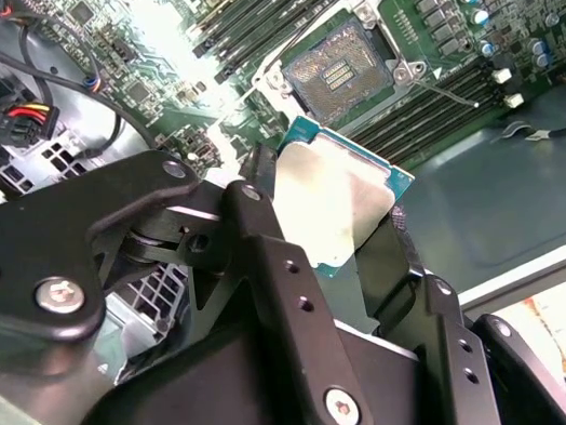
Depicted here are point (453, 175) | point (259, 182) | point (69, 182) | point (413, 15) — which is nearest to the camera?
point (69, 182)

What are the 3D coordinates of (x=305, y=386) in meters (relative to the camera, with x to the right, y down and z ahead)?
(0.003, 0.025, 0.061)

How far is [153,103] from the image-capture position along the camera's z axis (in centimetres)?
31.1

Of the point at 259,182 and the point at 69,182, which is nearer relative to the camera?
the point at 69,182

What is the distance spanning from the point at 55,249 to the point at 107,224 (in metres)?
0.013

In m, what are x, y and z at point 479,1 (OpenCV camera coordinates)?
(0.122, -0.131, 0.265)

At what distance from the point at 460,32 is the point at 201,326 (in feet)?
0.855

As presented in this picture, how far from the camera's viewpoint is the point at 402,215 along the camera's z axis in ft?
0.491

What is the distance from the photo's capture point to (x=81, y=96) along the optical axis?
12.82 inches

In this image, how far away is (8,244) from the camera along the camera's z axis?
0.066m

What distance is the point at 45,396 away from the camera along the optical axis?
59 millimetres

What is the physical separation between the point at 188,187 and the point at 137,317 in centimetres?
24.1

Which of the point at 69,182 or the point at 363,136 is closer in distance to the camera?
the point at 69,182

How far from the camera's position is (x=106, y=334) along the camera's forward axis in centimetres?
31.7

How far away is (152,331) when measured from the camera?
1.047 feet

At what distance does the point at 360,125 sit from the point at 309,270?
23.9cm

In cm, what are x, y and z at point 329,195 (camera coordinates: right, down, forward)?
(1.6, -0.6, 14.3)

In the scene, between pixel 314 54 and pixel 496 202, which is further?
pixel 314 54

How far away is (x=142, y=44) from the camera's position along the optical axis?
11.47 inches

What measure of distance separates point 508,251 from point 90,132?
305 millimetres

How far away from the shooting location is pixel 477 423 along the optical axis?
0.072 meters

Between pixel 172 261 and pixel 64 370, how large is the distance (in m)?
0.045

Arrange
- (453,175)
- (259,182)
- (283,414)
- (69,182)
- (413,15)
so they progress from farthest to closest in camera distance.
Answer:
(453,175) → (413,15) → (259,182) → (69,182) → (283,414)
